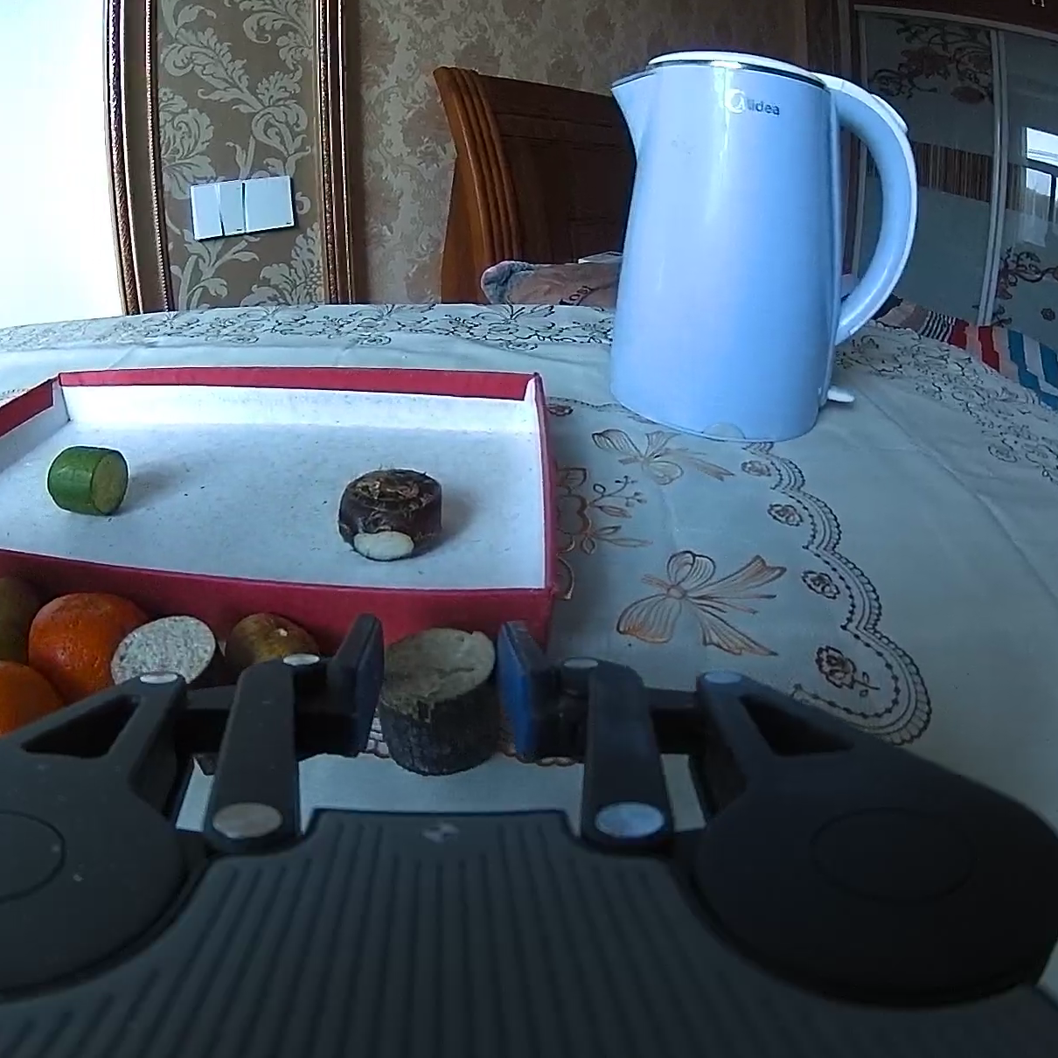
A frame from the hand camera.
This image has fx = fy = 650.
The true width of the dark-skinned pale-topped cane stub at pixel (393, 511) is four centimetres.
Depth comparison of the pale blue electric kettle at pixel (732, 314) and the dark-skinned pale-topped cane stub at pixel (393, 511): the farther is the pale blue electric kettle.
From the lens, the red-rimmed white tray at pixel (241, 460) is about thirty-four centimetres away.
